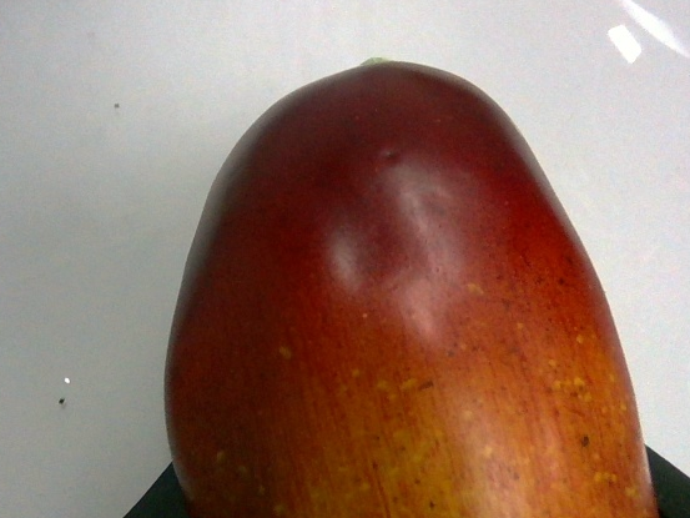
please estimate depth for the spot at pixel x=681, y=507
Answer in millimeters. 66 mm
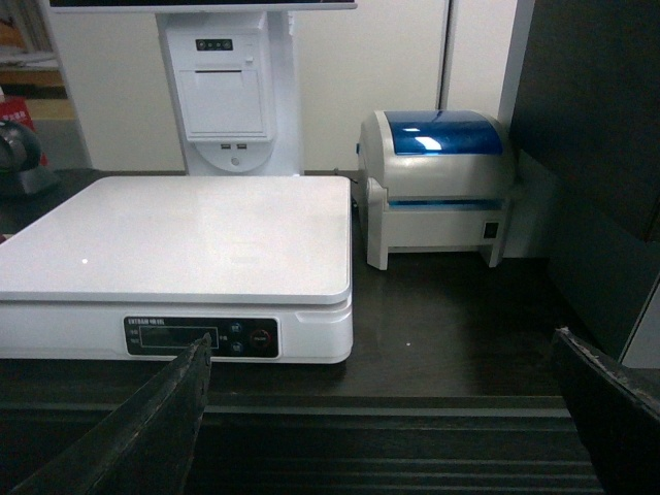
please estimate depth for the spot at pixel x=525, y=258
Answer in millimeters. 566 mm
